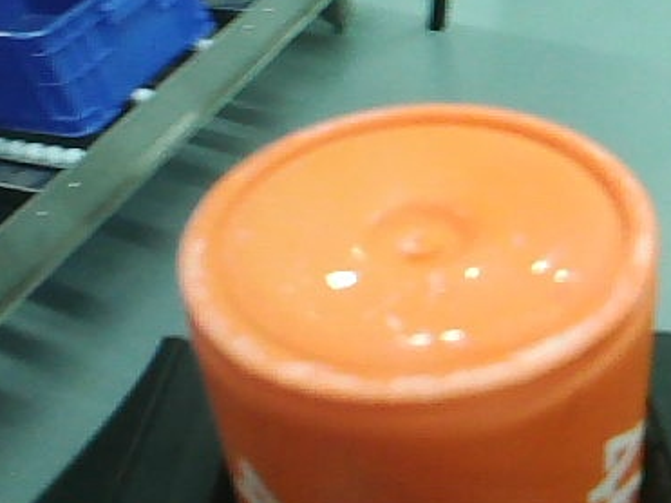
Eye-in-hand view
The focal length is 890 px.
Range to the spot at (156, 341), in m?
1.416
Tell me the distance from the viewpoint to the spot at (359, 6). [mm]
2069
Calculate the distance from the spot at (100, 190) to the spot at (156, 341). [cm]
24.4
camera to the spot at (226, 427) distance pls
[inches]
3.9
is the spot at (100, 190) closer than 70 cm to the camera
no
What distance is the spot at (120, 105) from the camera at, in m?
1.379
